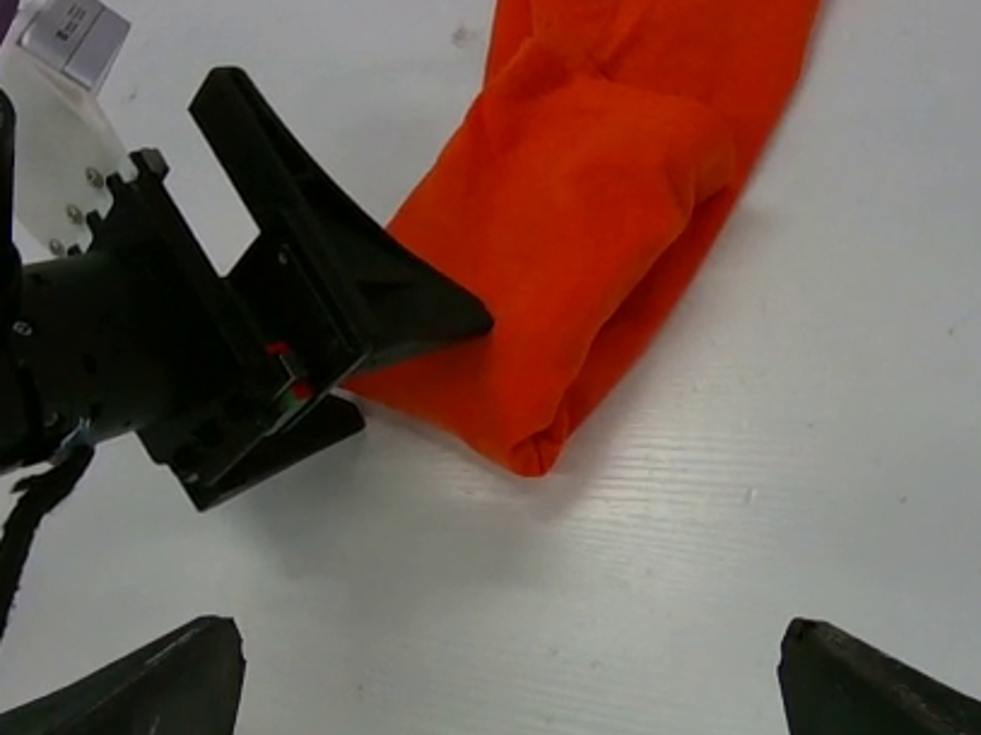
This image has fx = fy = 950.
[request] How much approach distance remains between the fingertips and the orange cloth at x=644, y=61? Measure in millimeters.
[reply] Estimated 327 mm.
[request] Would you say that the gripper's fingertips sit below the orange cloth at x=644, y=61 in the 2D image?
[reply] Yes.
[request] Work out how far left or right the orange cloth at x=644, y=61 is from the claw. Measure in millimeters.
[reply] From here, 57 mm to the right.
